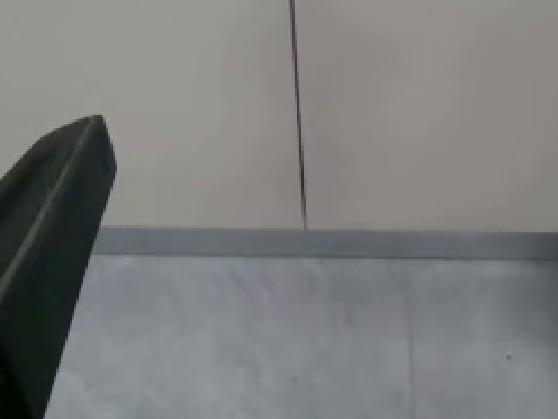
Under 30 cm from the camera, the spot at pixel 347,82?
no
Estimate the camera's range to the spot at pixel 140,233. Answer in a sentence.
From where the picture was taken, the spot at pixel 140,233 is about 97.0 cm away.
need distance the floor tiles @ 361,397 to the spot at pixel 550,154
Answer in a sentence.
Measured point to point, the floor tiles @ 361,397 and the spot at pixel 550,154 are 33.9 cm apart.
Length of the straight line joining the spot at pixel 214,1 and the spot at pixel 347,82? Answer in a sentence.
Measured point to point, the spot at pixel 214,1 and the spot at pixel 347,82 are 14.7 cm apart.
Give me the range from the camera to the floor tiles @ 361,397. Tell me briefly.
The scene depth at the floor tiles @ 361,397 is 83.3 cm.
